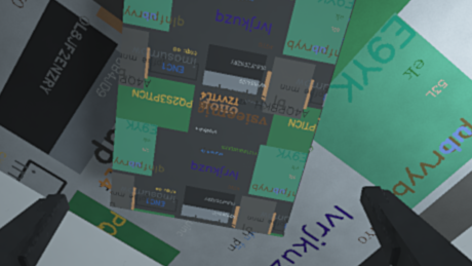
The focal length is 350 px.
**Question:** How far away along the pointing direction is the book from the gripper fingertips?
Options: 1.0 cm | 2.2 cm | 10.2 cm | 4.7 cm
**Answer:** 10.2 cm

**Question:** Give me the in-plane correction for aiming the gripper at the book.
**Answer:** 0.1 cm right, then 0.5 cm up

